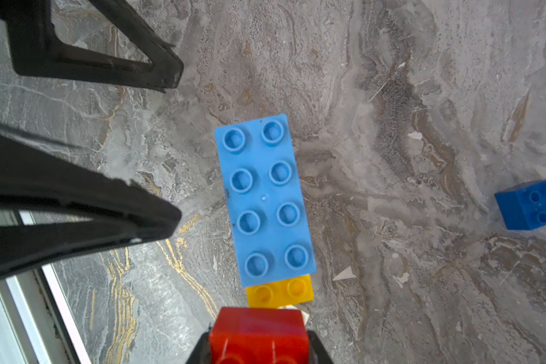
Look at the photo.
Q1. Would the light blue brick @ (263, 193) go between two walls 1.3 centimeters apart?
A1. Nope.

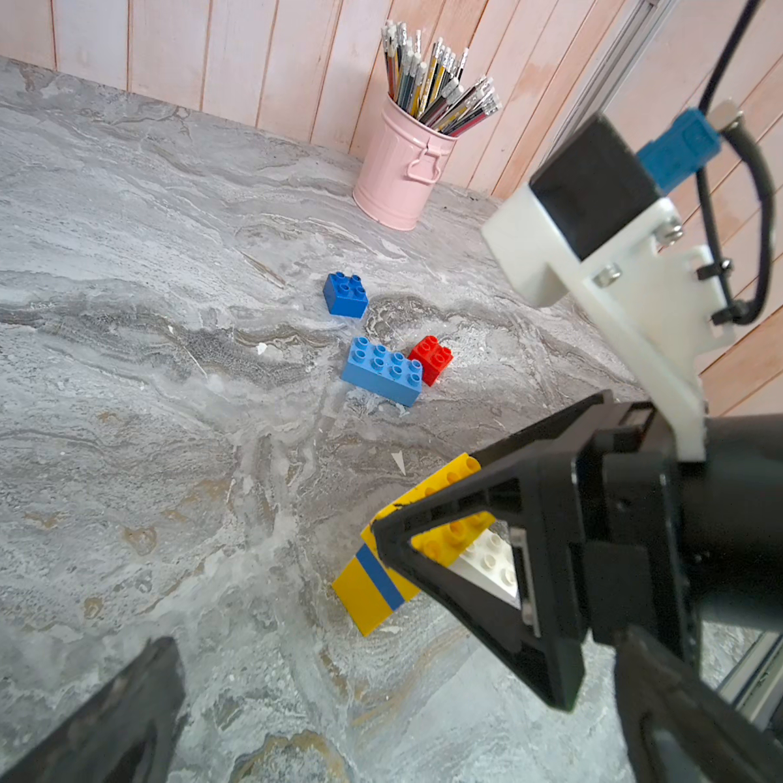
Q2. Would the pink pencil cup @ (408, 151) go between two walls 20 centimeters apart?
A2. Yep.

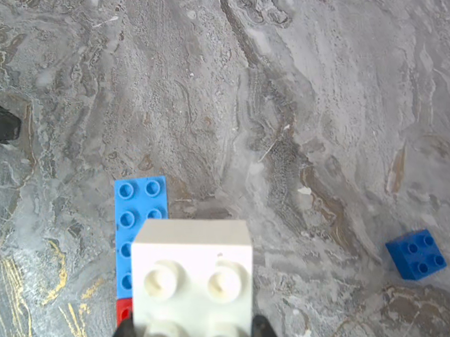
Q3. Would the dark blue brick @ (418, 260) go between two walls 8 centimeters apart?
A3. Yep.

